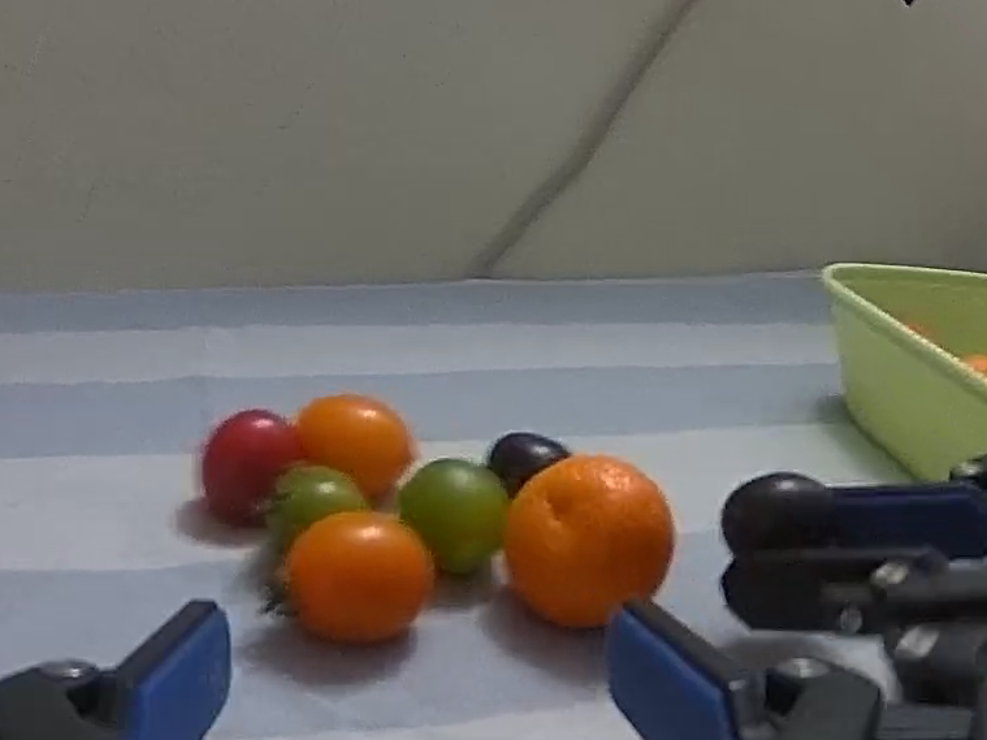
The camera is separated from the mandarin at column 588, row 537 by 22.2 centimetres.
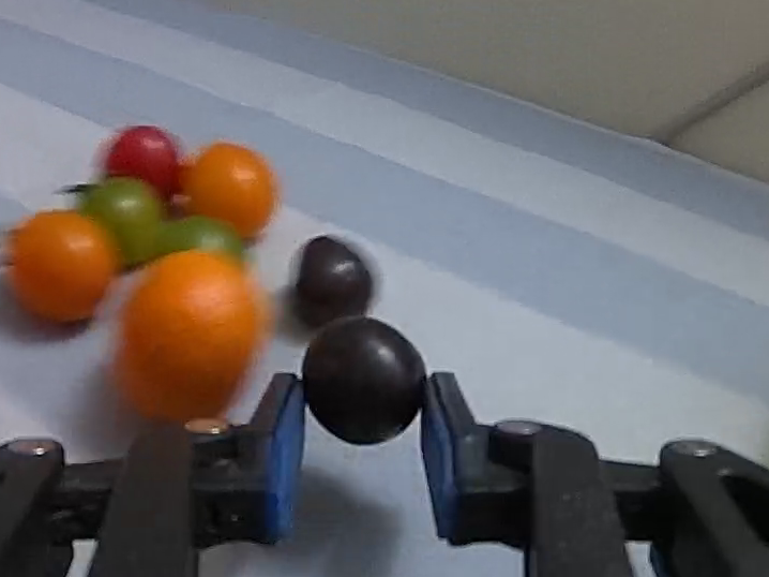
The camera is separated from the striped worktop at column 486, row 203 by 30.9 centimetres.
